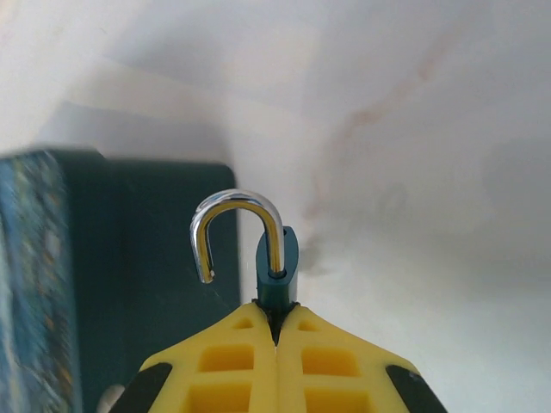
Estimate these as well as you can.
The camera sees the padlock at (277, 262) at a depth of 8.8 centimeters.
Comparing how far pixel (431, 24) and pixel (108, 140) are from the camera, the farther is pixel (108, 140).
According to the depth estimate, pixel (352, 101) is 11.9 centimeters from the camera.
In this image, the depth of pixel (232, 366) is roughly 7.3 centimeters.
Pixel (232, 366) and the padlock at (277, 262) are 2.7 centimeters apart.
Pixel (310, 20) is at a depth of 12.7 centimeters.
